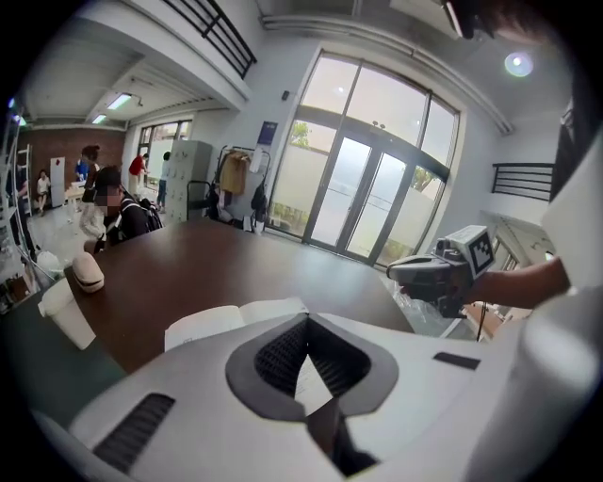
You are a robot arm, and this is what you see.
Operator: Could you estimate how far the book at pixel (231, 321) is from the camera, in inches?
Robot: ~10.6 in
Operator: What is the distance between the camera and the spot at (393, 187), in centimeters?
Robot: ~255.9 cm
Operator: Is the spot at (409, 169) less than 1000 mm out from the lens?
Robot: No
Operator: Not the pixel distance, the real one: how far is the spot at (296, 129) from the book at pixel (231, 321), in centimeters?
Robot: ~329.4 cm
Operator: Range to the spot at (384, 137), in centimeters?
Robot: ~223.1 cm
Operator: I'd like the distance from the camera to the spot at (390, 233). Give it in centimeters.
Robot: ~285.5 cm
